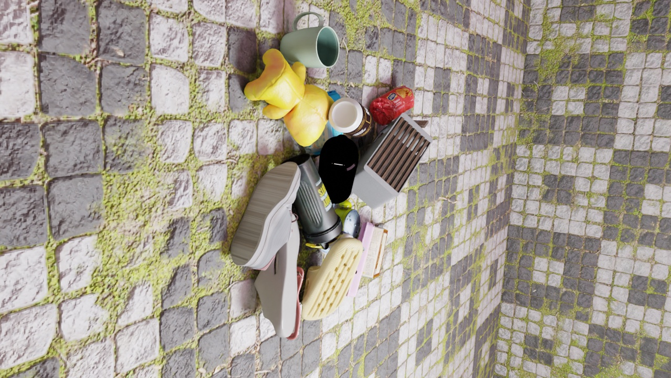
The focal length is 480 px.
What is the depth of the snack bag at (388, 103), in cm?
138.2
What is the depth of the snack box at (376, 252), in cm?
139.4
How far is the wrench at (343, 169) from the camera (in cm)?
126.0
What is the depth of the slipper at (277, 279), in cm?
104.2
